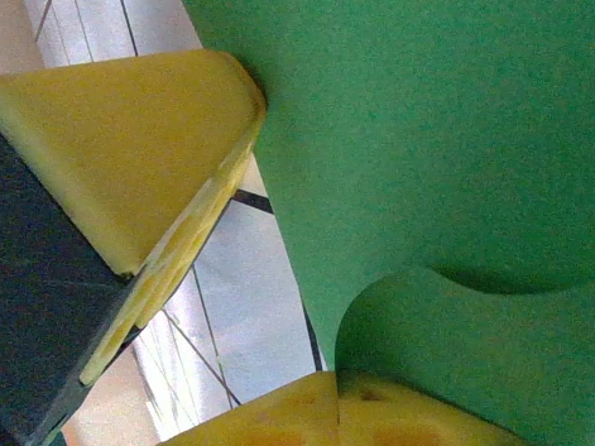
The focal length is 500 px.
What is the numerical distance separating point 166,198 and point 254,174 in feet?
0.15

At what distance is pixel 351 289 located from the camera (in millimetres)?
94

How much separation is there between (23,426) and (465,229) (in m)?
0.07

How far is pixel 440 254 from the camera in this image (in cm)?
6.8

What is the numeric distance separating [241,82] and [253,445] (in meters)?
0.06

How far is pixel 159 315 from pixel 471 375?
29.9 cm

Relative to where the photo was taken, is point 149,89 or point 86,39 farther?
point 86,39

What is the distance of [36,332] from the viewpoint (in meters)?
0.08

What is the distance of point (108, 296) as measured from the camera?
75mm

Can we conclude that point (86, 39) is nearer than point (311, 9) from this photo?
No

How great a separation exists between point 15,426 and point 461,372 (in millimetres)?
70

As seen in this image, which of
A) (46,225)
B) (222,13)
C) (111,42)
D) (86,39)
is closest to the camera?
(46,225)

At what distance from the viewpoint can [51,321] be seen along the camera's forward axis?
0.08 meters

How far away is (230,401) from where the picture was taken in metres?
0.23

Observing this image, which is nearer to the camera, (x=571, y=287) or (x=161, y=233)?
(x=571, y=287)

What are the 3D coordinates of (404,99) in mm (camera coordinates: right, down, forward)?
(14, -16, 65)

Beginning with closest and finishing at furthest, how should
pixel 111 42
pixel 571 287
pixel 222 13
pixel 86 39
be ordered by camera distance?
pixel 571 287, pixel 222 13, pixel 111 42, pixel 86 39

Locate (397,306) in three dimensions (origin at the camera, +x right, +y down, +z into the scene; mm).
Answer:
(16, 13, 77)

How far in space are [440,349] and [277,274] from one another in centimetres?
6.3

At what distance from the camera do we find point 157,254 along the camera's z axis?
0.265 feet

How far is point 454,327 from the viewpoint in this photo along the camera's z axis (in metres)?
0.07

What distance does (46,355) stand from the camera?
0.08 metres

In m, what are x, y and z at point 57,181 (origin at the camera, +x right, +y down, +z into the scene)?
(-0.034, -0.006, 0.072)
